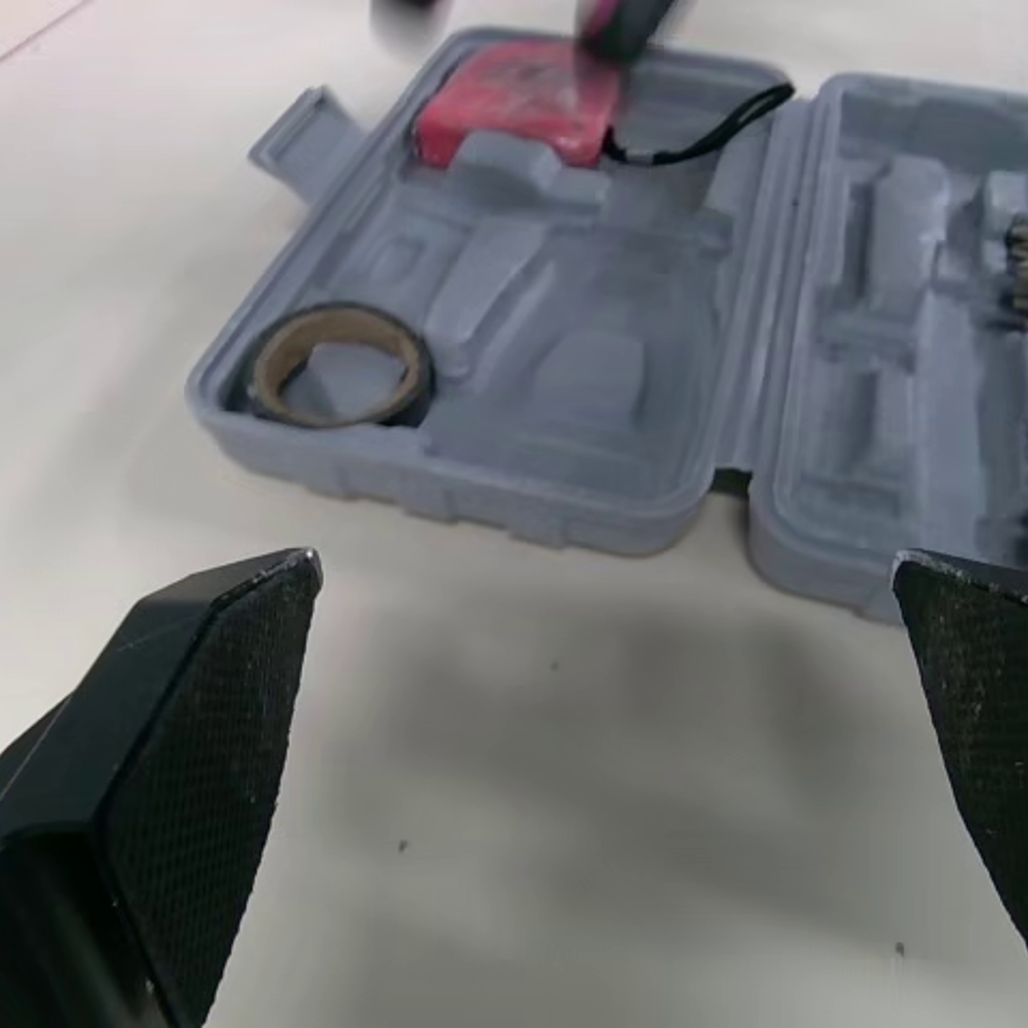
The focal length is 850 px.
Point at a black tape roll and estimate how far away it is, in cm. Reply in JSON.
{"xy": [296, 337], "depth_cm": 21.2}
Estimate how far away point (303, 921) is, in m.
0.141
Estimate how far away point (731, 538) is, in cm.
18.7
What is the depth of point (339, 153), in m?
0.248
